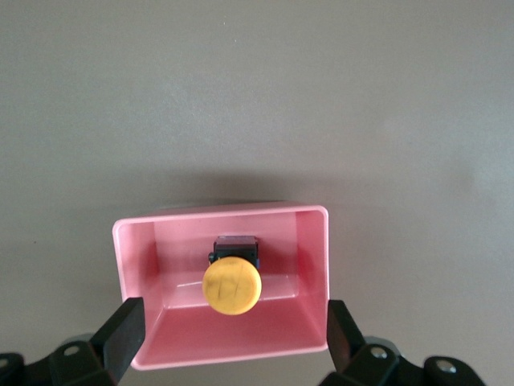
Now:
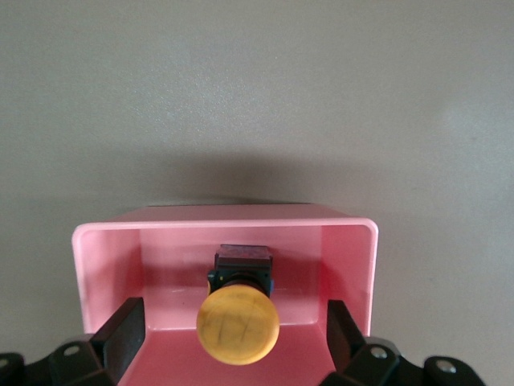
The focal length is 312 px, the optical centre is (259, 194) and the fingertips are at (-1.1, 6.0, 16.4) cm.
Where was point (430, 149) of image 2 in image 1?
[376, 154]
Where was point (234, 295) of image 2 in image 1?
[227, 263]
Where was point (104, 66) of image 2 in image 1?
[122, 105]
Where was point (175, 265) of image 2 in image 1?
[183, 255]
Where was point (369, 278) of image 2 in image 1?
[324, 250]
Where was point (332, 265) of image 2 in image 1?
[304, 247]
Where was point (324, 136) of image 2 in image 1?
[293, 148]
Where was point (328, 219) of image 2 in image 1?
[292, 207]
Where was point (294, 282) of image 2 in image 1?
[278, 265]
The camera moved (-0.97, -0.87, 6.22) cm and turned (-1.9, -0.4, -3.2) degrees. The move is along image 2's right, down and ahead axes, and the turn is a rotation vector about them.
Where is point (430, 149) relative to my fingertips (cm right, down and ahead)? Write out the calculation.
In image 1: (376, 154)
Lens distortion: small
Without the rotation = (376, 154) rotated by (1.9, 0.4, 3.2) degrees = (381, 150)
Parallax in x = 381 - 430 = -49 px
Pixels from centre = 381 - 259 = 122 px
Depth = (focal length × move right - pixels from centre × move ahead) / parallax = (312 × (-0.97) - 122 × 6.22) / (-49) = (-302.64 - 758.84) / (-49) = -1061.48 / (-49) = 21.7 cm
Right of the camera ≈ 12.1 cm
Down from the camera ≈ -3.1 cm
From the fingertips = (right, down, depth) - fingertips = (12.1, -3.1, 21.7) - (-1.1, 6.0, 16.4) = (13.2, -9.1, 5.3) cm
If I closed now, would that point be between the fingertips? no
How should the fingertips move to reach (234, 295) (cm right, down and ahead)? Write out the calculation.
In image 1: (227, 263)
Lens distortion: small
Without the rotation = (227, 263) rotated by (1.9, 0.4, 3.2) degrees = (226, 250)
Parallax in y = 250 - 295 = -45 px
Pixels from centre = 250 - 194 = 56 px
Depth = (focal length × move down - pixels from centre × move ahead) / parallax = (312 × (-0.87) - 56 × 6.22) / (-45) = (-271.44 - 348.32) / (-45) = -619.76 / (-45) = 13.8 cm
Right of the camera = (x - centre x) × depth / focal length = (234 - 259) × 13.8 / 312 = -1.1 cm
Down from the camera = (y - centre y) × depth / focal length = (295 - 194) × 13.8 / 312 = 4.5 cm
From the fingertips = (right, down, depth) - fingertips = (-1.1, 4.5, 13.8) - (-1.1, 6.0, 16.4) = (0.0, -1.5, -2.6) cm
If I closed now, would that point be between the fingertips? maybe
